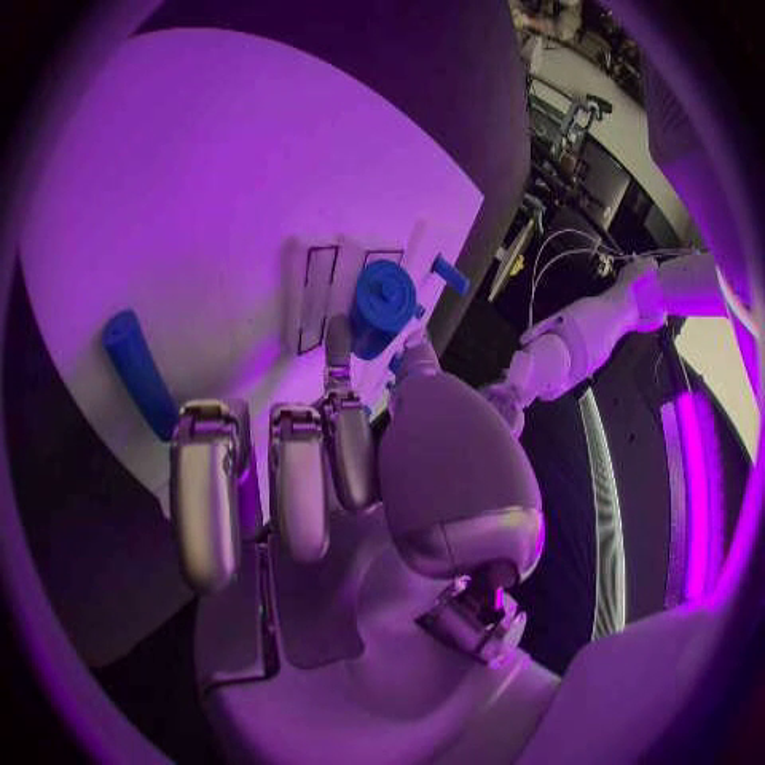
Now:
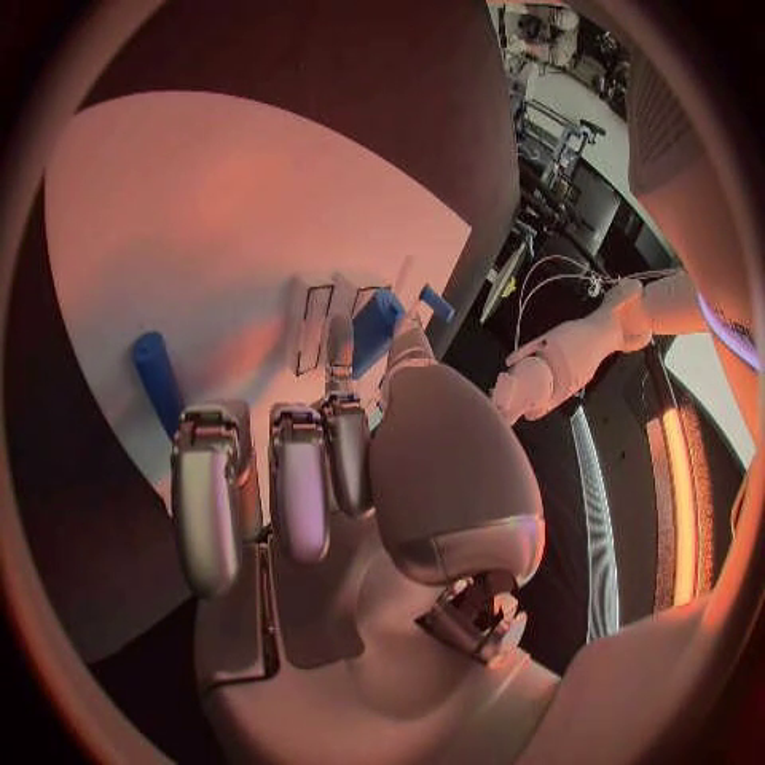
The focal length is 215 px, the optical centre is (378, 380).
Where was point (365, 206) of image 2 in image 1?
[373, 160]
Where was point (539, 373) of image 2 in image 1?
[555, 352]
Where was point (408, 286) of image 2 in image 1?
[420, 254]
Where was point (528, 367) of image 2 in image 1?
[544, 345]
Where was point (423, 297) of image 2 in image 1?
[435, 267]
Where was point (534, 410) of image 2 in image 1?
[550, 391]
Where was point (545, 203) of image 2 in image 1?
[556, 175]
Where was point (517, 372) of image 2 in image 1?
[533, 350]
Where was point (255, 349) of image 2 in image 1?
[250, 327]
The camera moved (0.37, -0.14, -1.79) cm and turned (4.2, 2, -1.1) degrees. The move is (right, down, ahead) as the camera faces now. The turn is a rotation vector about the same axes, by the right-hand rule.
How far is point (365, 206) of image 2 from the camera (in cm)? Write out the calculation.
In image 1: (373, 160)
Lens distortion: too large to triangulate
Depth by eye ≈ 11.9 cm
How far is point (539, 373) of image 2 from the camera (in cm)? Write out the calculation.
In image 1: (555, 352)
Lens distortion: too large to triangulate
Depth by eye ≈ 31.4 cm
